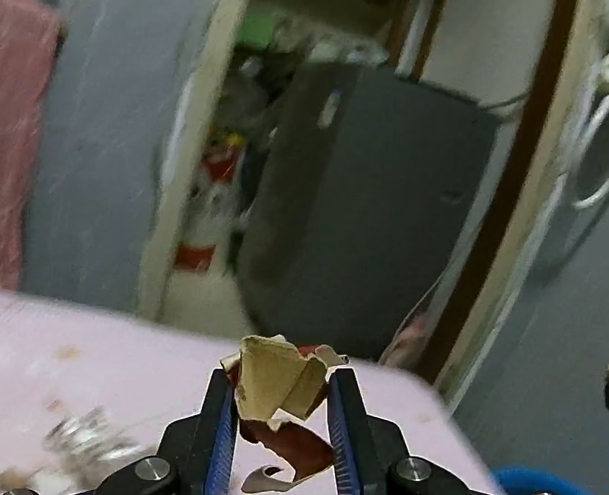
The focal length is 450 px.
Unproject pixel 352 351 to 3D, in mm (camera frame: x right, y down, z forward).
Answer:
(151, 324, 1377)

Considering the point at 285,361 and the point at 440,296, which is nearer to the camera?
the point at 285,361

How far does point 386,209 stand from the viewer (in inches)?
47.50

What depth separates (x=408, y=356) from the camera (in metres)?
1.29

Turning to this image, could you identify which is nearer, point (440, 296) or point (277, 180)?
point (440, 296)

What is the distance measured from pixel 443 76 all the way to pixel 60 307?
1688 mm

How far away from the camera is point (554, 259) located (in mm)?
924

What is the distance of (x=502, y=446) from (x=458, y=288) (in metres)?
0.41

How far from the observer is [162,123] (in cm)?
64.9

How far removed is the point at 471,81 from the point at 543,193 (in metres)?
0.76

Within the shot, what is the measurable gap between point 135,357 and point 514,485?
0.42 meters

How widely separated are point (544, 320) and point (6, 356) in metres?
1.03

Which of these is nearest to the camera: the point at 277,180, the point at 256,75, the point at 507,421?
the point at 507,421

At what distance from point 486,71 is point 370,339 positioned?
0.98 meters

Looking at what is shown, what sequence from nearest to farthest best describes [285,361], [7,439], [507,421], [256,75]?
[285,361] < [7,439] < [507,421] < [256,75]

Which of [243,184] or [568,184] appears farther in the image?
[243,184]

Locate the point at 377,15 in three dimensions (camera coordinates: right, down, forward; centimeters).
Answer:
(35.1, -107.3, 188.1)

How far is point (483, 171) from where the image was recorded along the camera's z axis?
127.6cm

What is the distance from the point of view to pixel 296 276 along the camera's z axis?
1.21 meters

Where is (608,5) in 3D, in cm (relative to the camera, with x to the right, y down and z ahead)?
(65.7, -52.2, 69.8)

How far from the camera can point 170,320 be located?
1316 millimetres

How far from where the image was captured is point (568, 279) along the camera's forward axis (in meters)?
0.89

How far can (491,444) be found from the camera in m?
0.97
